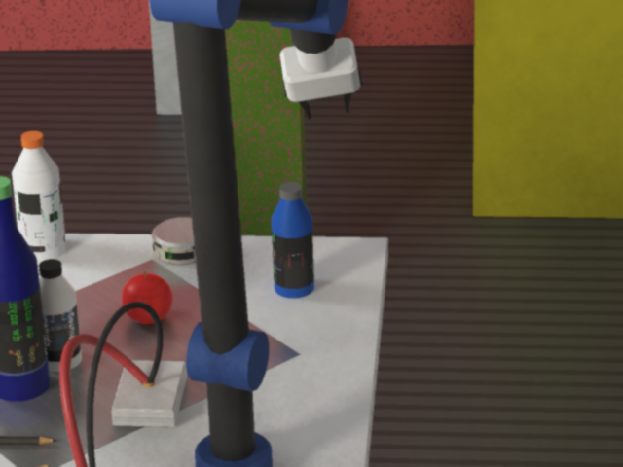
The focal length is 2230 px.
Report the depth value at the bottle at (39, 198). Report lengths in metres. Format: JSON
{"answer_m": 3.15}
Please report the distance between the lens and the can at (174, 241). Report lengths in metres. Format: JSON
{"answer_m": 3.16}
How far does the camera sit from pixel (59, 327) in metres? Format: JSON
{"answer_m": 2.91}
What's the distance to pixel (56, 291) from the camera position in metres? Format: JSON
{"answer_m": 2.89}
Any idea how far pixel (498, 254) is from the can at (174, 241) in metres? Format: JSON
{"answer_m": 1.55}
